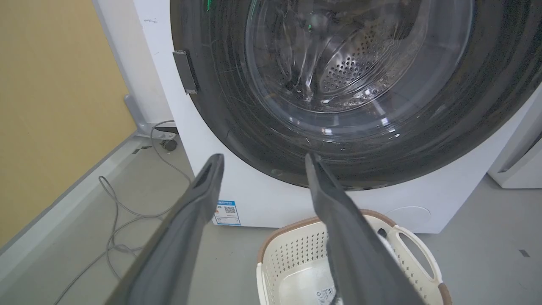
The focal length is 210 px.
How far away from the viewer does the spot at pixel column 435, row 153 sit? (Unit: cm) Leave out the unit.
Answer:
32.8
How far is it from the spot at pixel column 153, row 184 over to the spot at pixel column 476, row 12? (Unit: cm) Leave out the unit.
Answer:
95.9
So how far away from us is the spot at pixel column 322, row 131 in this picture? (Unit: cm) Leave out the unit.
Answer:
38.9
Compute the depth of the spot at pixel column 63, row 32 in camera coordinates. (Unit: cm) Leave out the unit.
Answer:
63.3
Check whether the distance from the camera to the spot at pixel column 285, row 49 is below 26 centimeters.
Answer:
no
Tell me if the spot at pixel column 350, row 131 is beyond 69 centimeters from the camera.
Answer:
no
